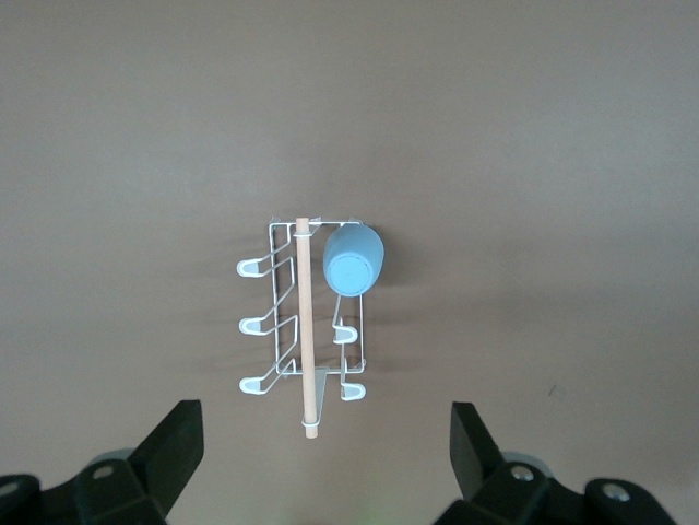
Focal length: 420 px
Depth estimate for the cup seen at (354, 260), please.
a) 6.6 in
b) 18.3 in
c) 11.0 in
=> b) 18.3 in
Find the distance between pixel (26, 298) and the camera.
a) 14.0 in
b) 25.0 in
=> b) 25.0 in
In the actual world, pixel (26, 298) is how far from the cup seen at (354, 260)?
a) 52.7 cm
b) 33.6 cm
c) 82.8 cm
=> a) 52.7 cm
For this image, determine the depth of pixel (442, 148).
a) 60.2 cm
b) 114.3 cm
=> a) 60.2 cm
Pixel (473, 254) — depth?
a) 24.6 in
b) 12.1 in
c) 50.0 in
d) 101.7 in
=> a) 24.6 in
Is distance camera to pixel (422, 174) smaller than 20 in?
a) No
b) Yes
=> a) No
